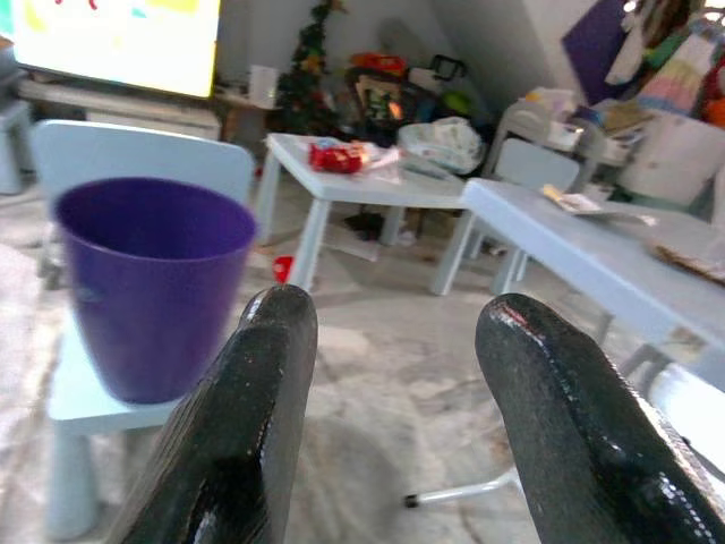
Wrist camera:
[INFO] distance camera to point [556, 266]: 58.4 centimetres
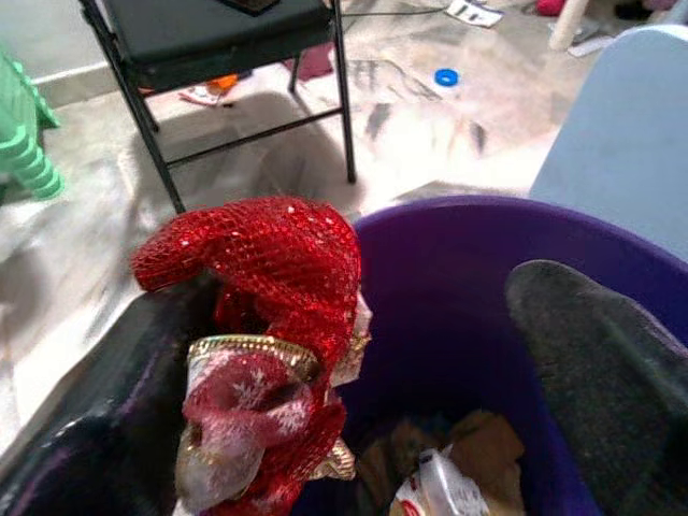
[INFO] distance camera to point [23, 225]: 102.3 centimetres
